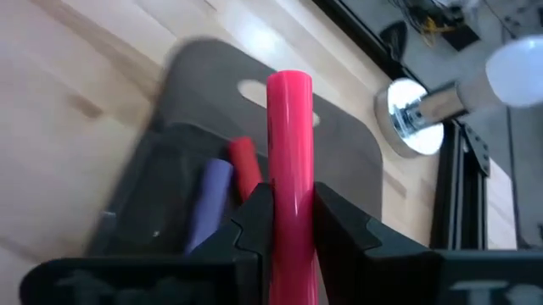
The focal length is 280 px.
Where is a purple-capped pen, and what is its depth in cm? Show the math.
Location: (206, 215)
Opposite edges: (195, 205), (223, 212)
Size in the image = √((223 - 195)² + (212 - 205)²) = 29 px
Physical size ≈ 1.8 cm
Distance = focal length · physical size / size in the image = 280 · 1.8 / 29 = 17.4 cm
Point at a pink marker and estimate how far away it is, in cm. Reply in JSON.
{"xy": [293, 286], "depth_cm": 9.0}
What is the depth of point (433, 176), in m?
0.347
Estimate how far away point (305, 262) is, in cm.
9.1
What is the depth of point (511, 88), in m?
0.236
